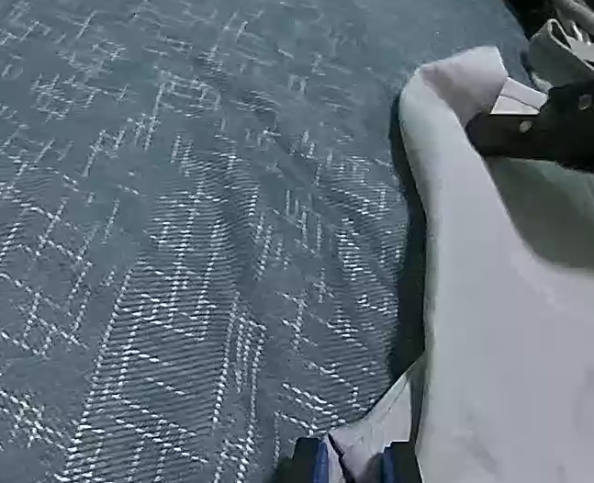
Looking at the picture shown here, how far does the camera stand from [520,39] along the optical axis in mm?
447

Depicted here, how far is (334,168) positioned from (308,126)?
0.021m

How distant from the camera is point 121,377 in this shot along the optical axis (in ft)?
0.384

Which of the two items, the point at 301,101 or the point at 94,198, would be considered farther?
the point at 301,101

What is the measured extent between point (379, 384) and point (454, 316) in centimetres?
3.2

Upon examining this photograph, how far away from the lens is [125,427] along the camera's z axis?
11.0cm

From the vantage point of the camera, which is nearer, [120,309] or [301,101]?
[120,309]

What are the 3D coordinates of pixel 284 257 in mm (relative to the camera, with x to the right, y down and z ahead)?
(-4, 5, 161)

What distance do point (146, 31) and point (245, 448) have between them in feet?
0.514

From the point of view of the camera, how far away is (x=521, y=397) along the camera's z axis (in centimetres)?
15.1

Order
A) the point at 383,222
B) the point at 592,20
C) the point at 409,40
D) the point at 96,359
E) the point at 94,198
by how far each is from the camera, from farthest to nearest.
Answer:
the point at 592,20
the point at 409,40
the point at 383,222
the point at 94,198
the point at 96,359

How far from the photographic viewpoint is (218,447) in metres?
0.118

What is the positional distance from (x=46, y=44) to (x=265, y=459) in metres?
0.150

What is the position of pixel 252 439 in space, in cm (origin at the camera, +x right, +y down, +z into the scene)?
(-1.1, 4.5, 12.3)

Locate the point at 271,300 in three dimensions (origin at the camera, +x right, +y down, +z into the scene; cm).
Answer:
(-0.7, 1.6, 14.9)

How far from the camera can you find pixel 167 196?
15.5cm

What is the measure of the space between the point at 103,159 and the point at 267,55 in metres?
0.101

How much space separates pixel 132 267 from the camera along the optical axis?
0.445ft

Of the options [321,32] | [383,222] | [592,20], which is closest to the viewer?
[383,222]

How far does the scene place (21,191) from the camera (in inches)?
5.24

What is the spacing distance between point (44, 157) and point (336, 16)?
19.3 centimetres

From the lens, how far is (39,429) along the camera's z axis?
102 mm

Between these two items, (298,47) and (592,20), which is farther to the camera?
(592,20)
